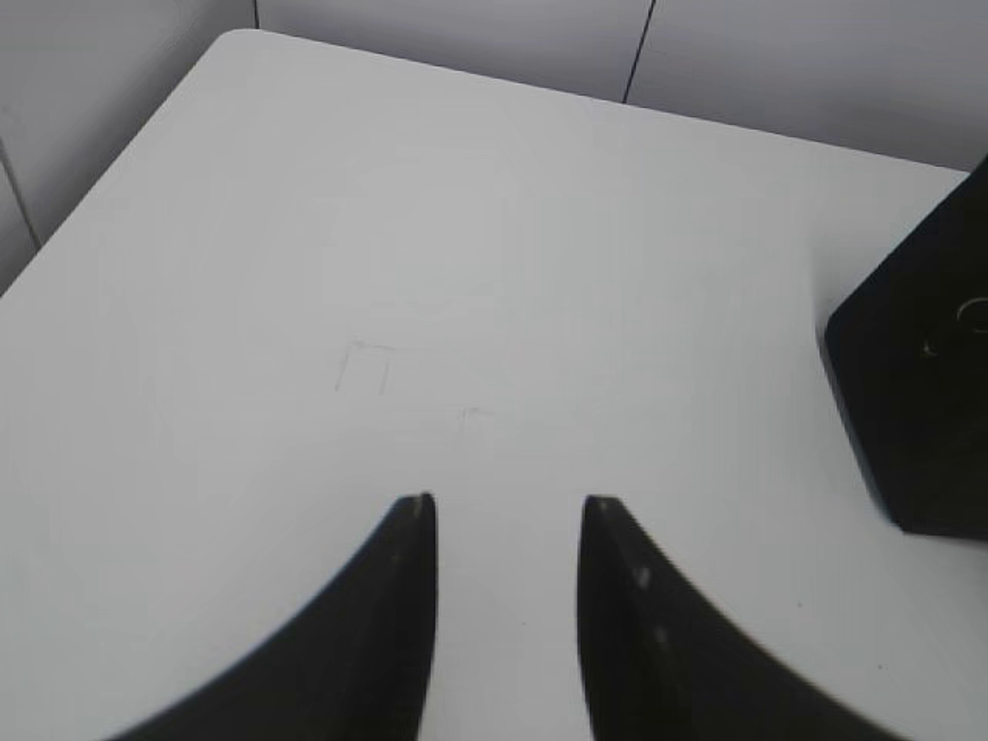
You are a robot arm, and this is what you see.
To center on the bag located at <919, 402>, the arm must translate right.
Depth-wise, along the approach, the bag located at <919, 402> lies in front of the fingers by 9.6 inches.
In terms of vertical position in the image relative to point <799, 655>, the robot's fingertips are further up.
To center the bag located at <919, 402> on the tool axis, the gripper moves 8.0 inches right and 3.3 inches down.
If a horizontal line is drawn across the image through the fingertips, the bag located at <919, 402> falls above it.
